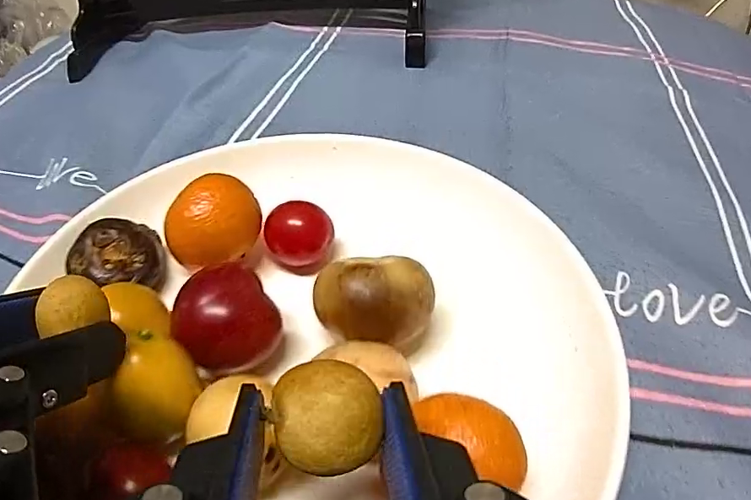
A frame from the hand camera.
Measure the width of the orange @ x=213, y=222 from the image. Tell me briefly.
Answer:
4.4 centimetres wide.
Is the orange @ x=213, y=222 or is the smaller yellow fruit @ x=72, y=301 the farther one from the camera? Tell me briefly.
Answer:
The orange sits farther back.
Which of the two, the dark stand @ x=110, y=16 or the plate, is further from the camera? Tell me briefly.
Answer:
The dark stand, by depth.
